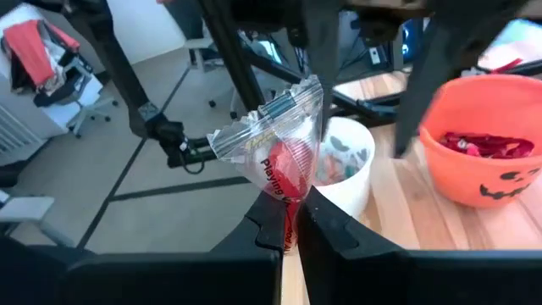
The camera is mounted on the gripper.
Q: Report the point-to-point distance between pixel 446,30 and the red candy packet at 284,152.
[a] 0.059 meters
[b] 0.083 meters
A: [b] 0.083 meters
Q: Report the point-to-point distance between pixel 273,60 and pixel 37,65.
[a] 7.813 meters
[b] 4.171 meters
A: [b] 4.171 meters
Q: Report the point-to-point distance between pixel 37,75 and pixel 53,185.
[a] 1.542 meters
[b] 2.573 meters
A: [a] 1.542 meters
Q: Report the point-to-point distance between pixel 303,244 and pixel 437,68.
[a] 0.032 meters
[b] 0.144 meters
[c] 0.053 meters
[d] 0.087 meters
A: [d] 0.087 meters
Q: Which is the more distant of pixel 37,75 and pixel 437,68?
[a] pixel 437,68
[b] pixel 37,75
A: [b] pixel 37,75
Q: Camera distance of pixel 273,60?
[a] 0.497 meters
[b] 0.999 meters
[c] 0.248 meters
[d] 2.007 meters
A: [a] 0.497 meters
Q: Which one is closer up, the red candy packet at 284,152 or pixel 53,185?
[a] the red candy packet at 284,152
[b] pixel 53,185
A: [a] the red candy packet at 284,152
